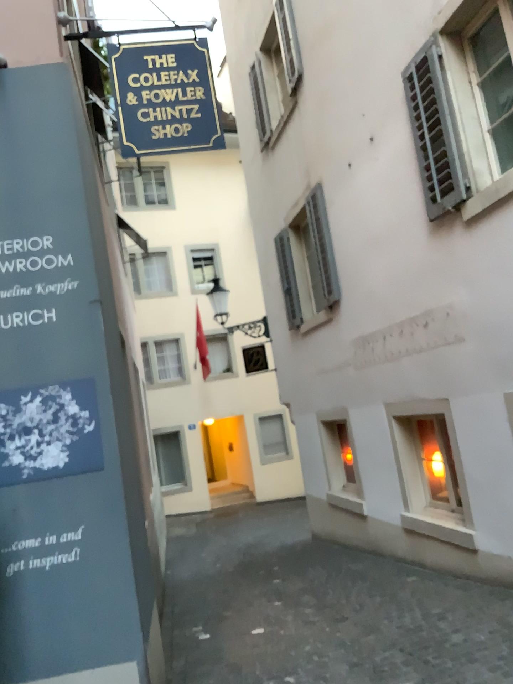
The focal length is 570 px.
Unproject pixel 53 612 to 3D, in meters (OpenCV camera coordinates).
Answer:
(-1.04, 1.42, 2.95)

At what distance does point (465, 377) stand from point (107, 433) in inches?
121

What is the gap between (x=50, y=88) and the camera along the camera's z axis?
3.45 meters

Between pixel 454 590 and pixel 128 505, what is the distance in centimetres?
313

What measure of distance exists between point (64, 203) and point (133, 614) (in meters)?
2.30

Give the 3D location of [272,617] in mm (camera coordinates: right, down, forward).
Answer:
(147, 2408, 4891)

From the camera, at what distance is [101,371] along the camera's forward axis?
3.19m

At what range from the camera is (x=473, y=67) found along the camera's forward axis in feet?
14.7

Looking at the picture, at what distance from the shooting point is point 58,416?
312cm

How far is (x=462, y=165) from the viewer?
178 inches

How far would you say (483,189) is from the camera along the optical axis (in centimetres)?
435

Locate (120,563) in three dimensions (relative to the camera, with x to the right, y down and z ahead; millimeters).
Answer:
(-713, 1210, 3031)

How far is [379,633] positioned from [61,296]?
127 inches

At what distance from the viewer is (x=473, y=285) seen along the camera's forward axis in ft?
14.9

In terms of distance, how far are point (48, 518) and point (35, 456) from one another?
33 centimetres

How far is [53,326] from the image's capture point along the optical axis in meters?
3.22

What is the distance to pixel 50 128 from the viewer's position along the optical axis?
3.41 meters
